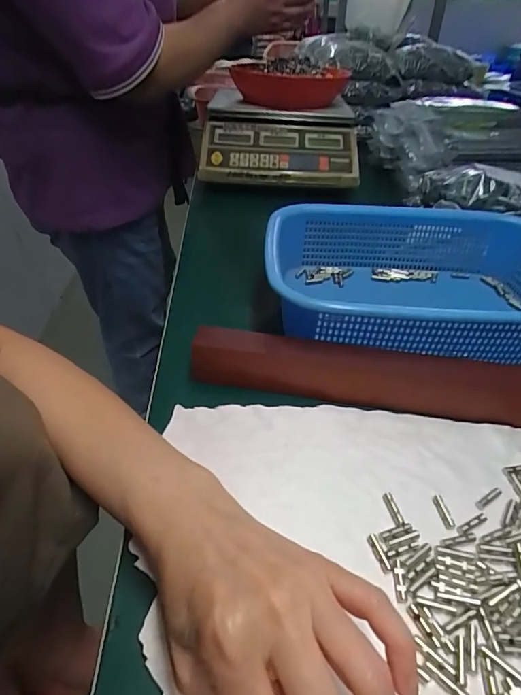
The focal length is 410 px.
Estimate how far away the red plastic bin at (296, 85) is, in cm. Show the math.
Opposite edges: (229, 72), (349, 77)
Real size ≈ 20.1 cm
Size in pixels = √((349 − 229)² + (77 − 72)²) = 120 px
Depth = focal length × real size / size in pixels = 410 × 20.1 / 120 = 68.7 cm
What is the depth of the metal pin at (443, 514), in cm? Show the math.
Opposite edges: (435, 495), (452, 530)
Real size ≈ 2.3 cm
Size in pixels = √((452 − 435)² + (530 − 495)²) = 39 px
Depth = focal length × real size / size in pixels = 410 × 2.3 / 39 = 24.2 cm
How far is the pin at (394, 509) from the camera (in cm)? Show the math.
Opposite edges: (385, 492), (401, 526)
Real size ≈ 2.3 cm
Size in pixels = √((401 − 385)² + (526 − 492)²) = 38 px
Depth = focal length × real size / size in pixels = 410 × 2.3 / 38 = 24.8 cm
